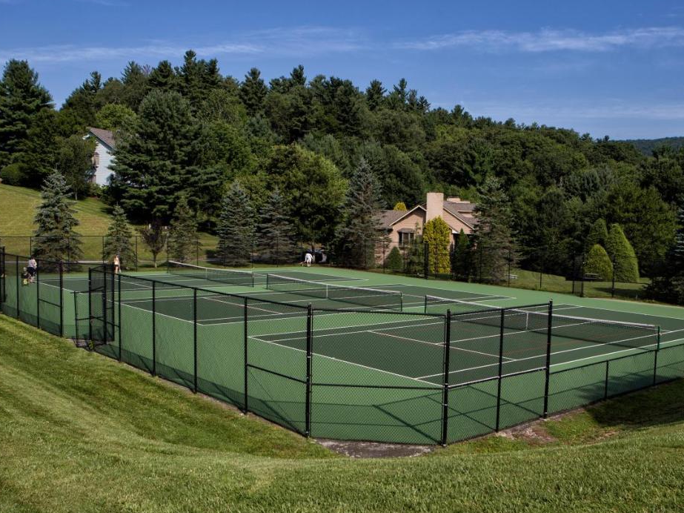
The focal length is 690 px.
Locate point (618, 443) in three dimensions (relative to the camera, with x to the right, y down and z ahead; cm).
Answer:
(397, 269, 992)

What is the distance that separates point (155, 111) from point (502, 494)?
2860 inches

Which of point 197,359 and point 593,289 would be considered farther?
point 593,289

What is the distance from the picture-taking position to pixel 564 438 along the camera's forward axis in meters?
14.3

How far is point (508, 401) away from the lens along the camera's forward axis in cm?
1602

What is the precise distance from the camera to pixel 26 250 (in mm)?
55347

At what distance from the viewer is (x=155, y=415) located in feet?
47.9

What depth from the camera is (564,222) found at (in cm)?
7409

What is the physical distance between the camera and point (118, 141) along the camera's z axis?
7756 centimetres

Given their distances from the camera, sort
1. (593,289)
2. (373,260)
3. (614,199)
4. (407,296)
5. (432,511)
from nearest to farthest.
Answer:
1. (432,511)
2. (407,296)
3. (593,289)
4. (373,260)
5. (614,199)

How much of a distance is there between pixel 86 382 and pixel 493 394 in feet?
33.1

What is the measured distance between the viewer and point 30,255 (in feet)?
169

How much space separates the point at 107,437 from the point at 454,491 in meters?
6.73

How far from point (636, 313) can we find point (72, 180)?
64.4m

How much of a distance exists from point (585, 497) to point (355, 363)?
13887 mm

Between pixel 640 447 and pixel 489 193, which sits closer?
pixel 640 447

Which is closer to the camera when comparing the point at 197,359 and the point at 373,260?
the point at 197,359

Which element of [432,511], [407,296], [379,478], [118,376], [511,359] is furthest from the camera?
[407,296]

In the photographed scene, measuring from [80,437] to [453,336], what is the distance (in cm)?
1680

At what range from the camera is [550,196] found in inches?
2989

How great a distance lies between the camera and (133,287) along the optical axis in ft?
128

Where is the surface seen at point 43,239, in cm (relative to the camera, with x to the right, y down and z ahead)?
(-2247, -125, 5152)

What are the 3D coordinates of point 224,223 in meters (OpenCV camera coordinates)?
(-9.79, -2.75, 57.41)
